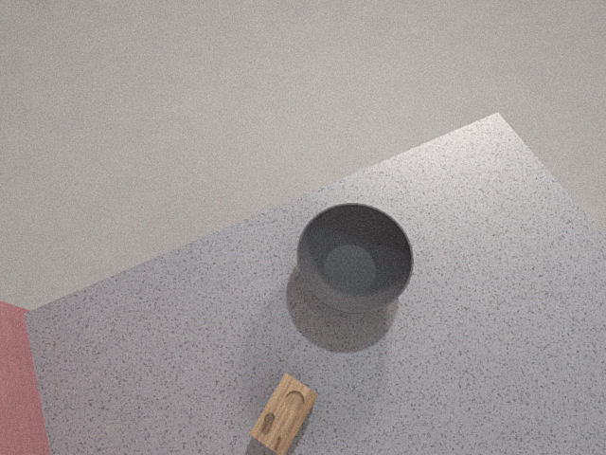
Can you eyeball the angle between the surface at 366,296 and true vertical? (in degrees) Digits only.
42
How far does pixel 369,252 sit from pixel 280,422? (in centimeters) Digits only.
32.4
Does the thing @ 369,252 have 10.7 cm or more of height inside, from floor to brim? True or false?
False.
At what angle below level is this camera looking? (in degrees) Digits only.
66
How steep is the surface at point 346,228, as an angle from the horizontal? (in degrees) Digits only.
51
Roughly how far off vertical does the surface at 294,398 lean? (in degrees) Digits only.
90
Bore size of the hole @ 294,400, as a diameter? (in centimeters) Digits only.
2.8
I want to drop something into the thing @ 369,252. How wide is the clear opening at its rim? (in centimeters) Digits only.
18.5
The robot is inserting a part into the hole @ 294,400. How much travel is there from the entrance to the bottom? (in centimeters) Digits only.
0.7
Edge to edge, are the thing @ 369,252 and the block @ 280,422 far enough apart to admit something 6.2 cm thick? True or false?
True.
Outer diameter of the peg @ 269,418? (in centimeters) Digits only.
1.4
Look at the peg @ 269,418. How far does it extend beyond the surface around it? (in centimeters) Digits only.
2.1
